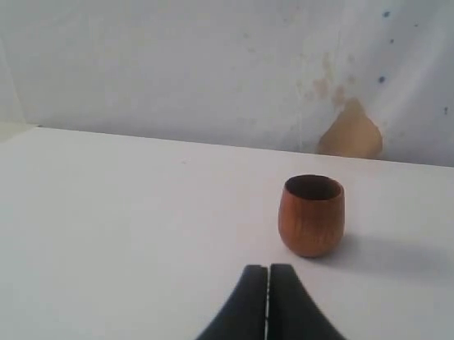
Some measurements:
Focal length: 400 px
Query: Jaw opening for the wooden cup?
A. 12.4 cm B. 2.4 cm C. 7.2 cm D. 4.2 cm
Result: C
